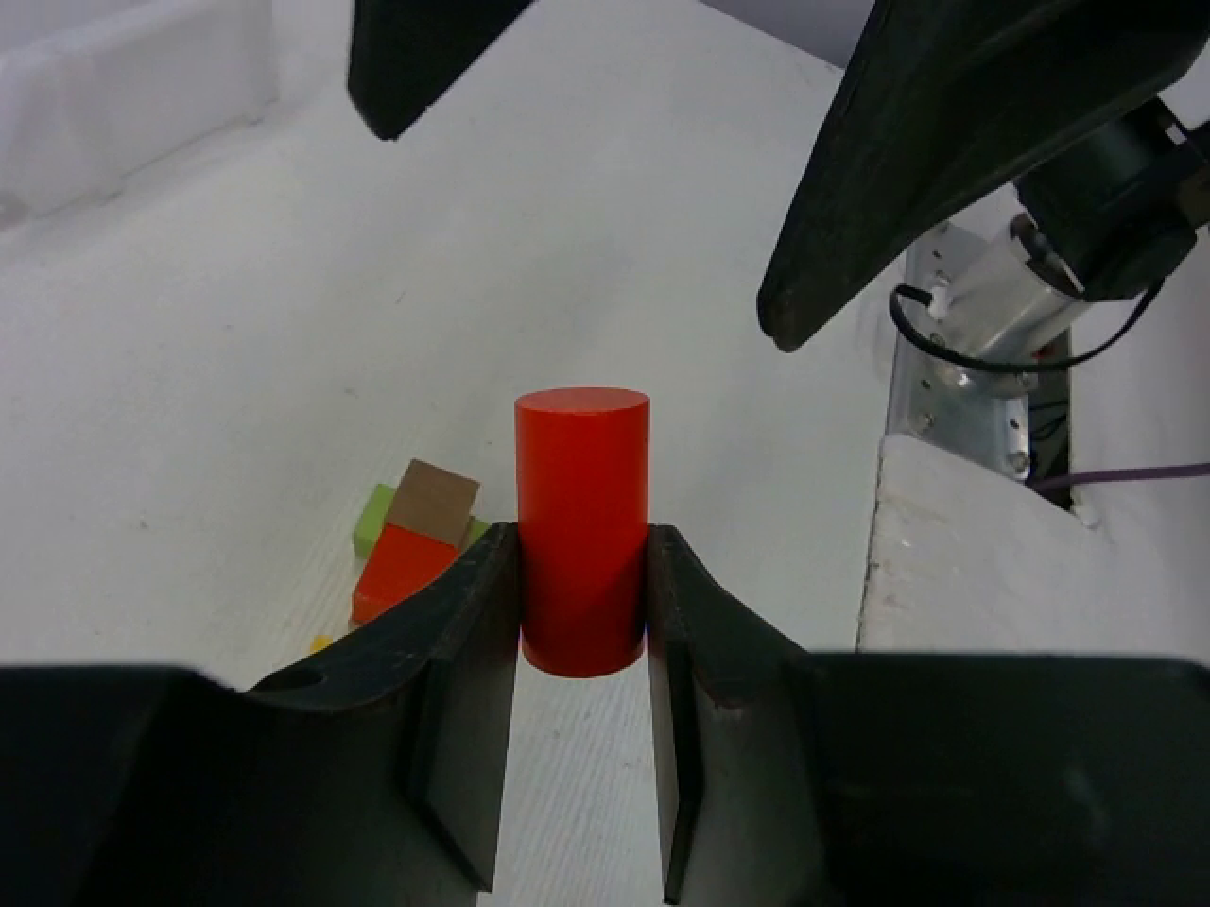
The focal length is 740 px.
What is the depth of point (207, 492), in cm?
30.7
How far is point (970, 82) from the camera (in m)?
0.11
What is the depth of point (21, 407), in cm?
30.0
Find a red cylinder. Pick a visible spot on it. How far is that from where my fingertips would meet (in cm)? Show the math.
Where the fingertips would meet: pixel (576, 581), depth: about 14.8 cm
Red cylinder: pixel (581, 435), depth: about 12.2 cm
Ahead = object depth - fingertip depth = 12.2 - 14.8 = -2.6 cm
Right of the fingertips: about 0.2 cm
Down from the fingertips: about -2.8 cm
Total distance = sqrt(ahead^2 + right^2 + down^2) = sqrt((-2.6)^2 + 0.2^2 + (-2.8)^2) = 3.8 cm
